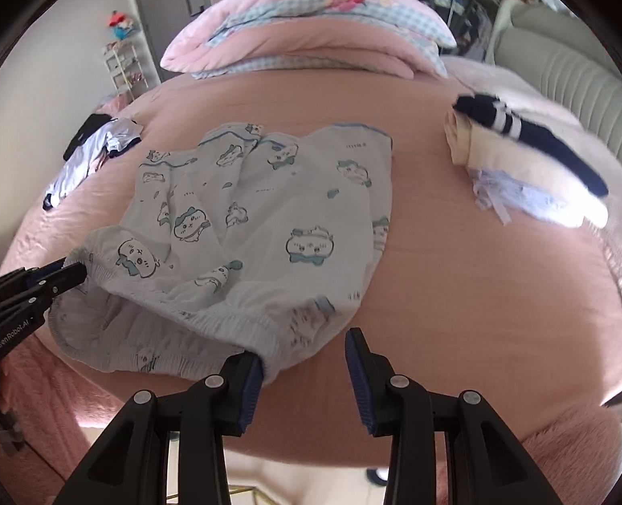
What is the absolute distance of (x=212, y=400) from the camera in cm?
6.4

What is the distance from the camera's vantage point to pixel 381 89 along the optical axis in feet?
1.555

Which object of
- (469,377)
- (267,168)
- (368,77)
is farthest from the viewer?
(368,77)

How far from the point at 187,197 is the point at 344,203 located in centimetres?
16.5

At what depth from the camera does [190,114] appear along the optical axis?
1.619 feet

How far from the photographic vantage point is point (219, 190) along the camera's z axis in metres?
0.242

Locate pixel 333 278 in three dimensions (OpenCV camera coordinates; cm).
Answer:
(1.6, 1.8, 17.7)

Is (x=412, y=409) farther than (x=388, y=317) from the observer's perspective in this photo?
No

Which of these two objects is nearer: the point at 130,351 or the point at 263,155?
the point at 130,351

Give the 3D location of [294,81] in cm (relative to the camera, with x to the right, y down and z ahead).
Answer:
(-4.2, -45.4, 54.7)

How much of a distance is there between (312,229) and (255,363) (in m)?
0.133

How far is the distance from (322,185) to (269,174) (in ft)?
0.199

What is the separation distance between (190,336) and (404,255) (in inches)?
7.16

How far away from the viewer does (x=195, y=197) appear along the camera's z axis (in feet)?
0.788

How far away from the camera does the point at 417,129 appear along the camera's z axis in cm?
33.9

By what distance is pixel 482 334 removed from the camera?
0.152 meters

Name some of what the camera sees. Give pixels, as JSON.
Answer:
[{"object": "fluffy pink blanket", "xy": [569, 452]}]

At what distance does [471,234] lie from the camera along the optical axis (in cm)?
20.9
